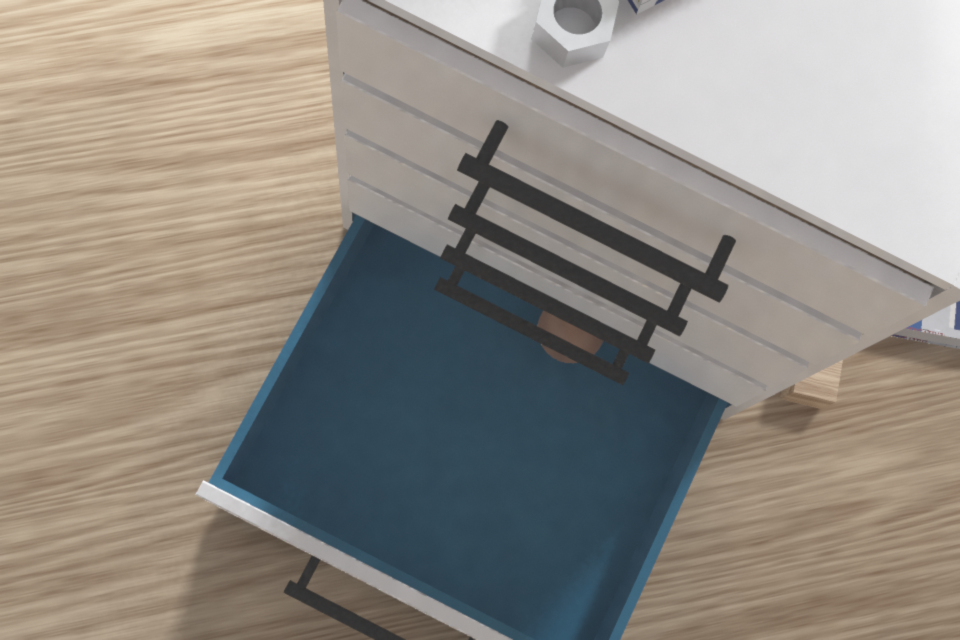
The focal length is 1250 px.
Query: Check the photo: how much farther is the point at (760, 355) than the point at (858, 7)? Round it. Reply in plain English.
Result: The front-to-back separation from the point at (858, 7) back to the point at (760, 355) is 18cm.
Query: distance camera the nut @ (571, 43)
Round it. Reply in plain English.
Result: In this image, the depth of the nut @ (571, 43) is roughly 62cm.
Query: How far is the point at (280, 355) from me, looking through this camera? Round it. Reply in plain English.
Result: From the lens, the point at (280, 355) is about 99cm away.
